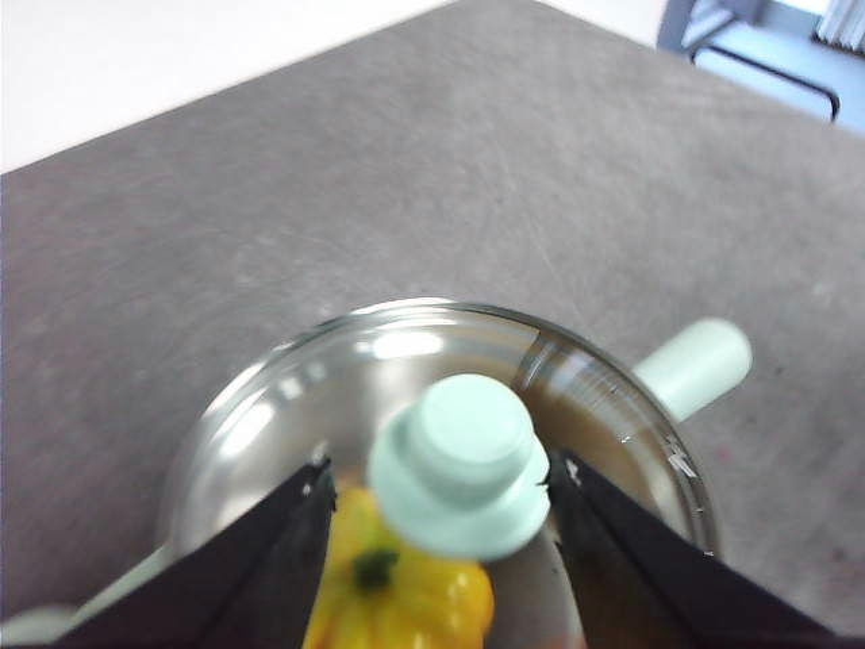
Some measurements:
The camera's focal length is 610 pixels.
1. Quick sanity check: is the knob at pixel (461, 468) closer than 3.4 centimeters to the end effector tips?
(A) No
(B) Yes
(B)
